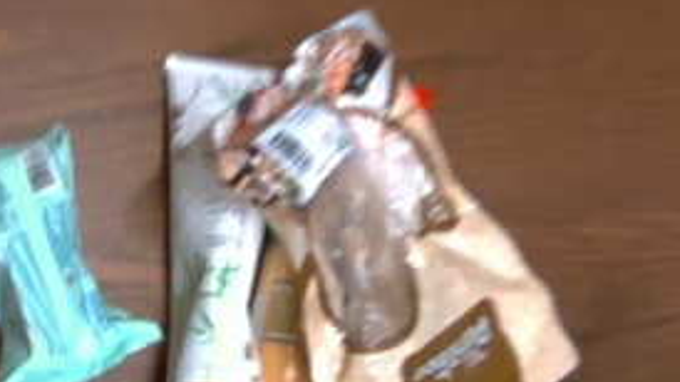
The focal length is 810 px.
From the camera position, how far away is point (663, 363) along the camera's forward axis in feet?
1.933

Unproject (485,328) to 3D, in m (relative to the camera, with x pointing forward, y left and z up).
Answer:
(0.431, -0.073, -0.071)

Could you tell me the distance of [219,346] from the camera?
0.378m

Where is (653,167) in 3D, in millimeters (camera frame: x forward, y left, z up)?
(635, -222, 15)

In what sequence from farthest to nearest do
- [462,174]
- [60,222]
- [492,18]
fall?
[492,18]
[462,174]
[60,222]

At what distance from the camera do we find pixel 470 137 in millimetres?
552

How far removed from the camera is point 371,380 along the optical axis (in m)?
0.392

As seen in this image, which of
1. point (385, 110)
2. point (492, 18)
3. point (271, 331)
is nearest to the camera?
point (271, 331)

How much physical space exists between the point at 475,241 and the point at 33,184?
0.237m

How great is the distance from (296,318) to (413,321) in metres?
0.058

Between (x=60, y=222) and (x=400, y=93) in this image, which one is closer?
(x=60, y=222)

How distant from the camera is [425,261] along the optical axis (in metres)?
0.426

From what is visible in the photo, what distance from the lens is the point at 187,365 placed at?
1.221 ft

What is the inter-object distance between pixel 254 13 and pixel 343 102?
0.330 feet

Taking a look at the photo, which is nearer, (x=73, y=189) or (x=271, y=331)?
(x=73, y=189)

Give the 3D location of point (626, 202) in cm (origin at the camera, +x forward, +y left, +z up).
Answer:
(61.1, -19.7, -0.9)

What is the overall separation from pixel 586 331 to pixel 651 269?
80 millimetres

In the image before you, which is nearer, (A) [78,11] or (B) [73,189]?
(B) [73,189]

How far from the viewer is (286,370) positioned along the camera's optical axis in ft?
1.340

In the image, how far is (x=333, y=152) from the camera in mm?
411

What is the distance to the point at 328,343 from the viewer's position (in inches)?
15.94

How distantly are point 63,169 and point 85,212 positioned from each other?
0.032 metres

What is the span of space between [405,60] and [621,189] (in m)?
0.189
